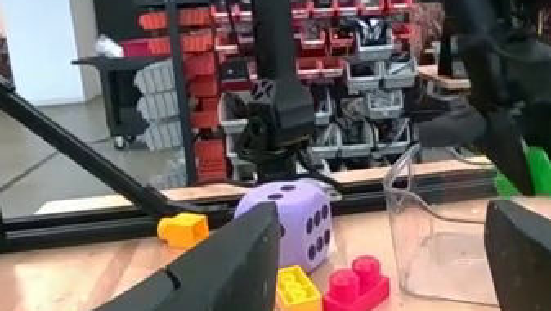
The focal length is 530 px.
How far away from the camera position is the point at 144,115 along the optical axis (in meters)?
2.791

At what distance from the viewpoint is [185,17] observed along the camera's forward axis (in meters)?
2.530

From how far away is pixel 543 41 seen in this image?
41.1 centimetres

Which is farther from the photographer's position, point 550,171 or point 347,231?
point 347,231

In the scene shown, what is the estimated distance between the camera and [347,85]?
7.355 feet

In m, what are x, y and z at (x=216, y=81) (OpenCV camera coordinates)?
(-0.269, -0.354, 2.524)

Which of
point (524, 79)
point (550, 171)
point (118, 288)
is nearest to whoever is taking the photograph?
point (524, 79)

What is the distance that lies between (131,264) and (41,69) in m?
5.155

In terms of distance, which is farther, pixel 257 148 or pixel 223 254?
pixel 257 148

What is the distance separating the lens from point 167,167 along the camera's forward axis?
3.122 metres

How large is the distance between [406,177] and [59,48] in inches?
206.33

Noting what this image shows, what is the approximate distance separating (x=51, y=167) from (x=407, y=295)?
381.2cm

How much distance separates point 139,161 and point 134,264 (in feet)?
9.694

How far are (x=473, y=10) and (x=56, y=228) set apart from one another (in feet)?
1.818

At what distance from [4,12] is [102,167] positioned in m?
5.202

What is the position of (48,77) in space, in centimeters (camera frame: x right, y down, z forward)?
(-215.5, -75.3, 526.7)

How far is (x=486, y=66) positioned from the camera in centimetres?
42.7

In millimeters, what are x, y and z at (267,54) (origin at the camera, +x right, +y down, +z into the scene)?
(-8, -121, 636)

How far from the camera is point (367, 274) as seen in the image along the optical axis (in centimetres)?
47.3

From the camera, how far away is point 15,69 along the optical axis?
206.10 inches

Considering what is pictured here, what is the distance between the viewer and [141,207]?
68.1cm

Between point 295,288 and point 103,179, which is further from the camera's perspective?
point 103,179

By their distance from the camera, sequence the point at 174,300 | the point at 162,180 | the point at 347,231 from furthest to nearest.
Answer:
the point at 162,180, the point at 347,231, the point at 174,300
